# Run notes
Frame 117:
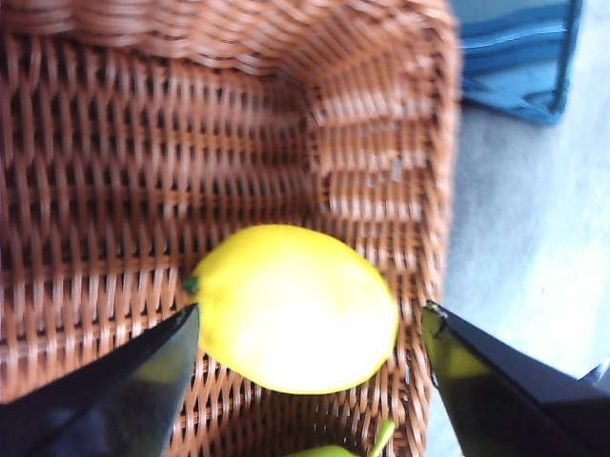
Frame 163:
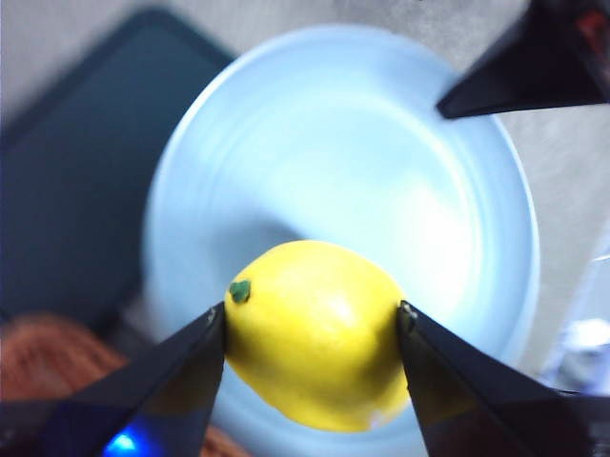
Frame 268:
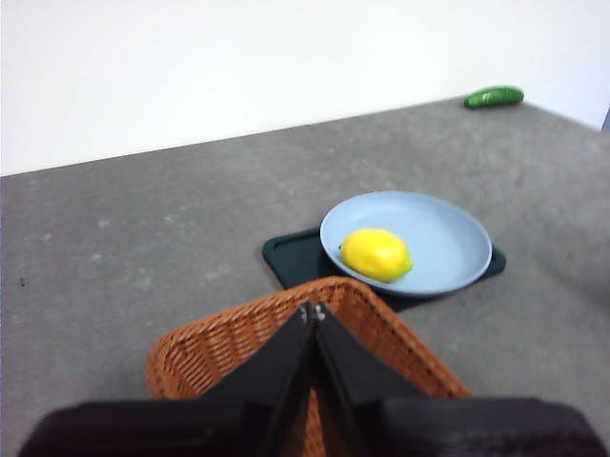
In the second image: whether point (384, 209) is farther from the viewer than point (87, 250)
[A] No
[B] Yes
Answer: [A]
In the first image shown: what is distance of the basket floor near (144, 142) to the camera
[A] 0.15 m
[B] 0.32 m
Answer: [A]
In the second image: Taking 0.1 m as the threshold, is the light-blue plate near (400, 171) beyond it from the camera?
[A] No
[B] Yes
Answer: [B]
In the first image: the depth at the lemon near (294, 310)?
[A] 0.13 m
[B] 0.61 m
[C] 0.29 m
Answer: [A]
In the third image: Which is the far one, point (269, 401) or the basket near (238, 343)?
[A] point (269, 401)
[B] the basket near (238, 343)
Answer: [B]
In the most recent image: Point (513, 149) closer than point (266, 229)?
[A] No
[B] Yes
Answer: [A]
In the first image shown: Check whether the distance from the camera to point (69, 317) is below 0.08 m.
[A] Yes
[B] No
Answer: [B]
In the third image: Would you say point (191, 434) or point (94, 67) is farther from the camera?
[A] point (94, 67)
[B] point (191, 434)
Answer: [A]
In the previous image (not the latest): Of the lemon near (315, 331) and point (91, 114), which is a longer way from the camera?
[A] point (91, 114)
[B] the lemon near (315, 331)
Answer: [A]
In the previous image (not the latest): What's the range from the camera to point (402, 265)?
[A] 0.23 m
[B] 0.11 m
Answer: [A]
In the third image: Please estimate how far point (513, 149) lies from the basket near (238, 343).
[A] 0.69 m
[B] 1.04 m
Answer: [A]
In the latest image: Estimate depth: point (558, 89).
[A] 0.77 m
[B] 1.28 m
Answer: [B]
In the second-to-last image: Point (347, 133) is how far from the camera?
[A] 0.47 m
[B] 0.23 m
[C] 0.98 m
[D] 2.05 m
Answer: [B]
